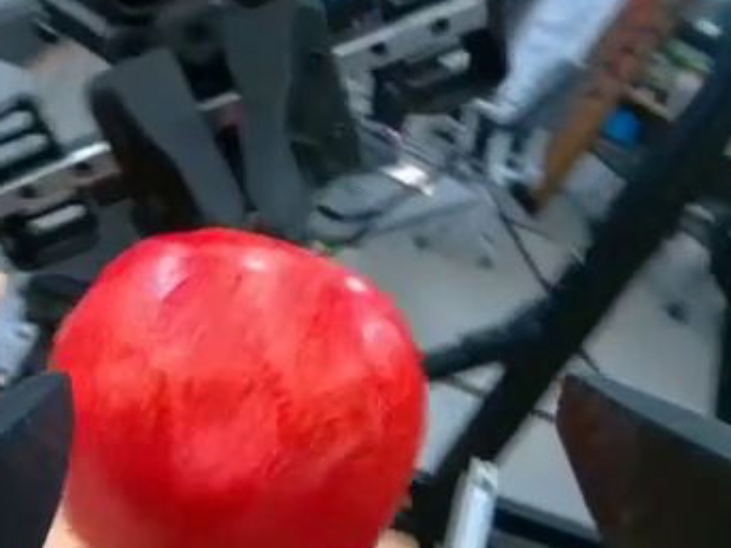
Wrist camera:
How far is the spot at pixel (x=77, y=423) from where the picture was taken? From the viewpoint of this photo, the spot at pixel (x=77, y=423) is 11.1 cm away.
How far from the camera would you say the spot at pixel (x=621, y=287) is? Relative to the camera, the spot at pixel (x=621, y=287) sits at a depth of 52.6 cm.
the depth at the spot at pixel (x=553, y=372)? From the lens, the spot at pixel (x=553, y=372) is about 55.9 cm away.
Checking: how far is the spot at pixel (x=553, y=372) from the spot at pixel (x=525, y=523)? The Euclidean distance from the spot at pixel (x=553, y=372) to the spot at pixel (x=525, y=523) measures 22.5 cm.
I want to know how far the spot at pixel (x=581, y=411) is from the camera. Along the camera's viewing axis, the spot at pixel (x=581, y=411) is 10.6 cm out.
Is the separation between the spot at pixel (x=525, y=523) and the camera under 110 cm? yep
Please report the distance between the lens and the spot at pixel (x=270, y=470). The distance between the lens and the spot at pixel (x=270, y=470) is 11.1 cm.
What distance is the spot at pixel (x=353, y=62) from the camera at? Relative to the camera, the spot at pixel (x=353, y=62) sits at a depth of 22.0 cm.
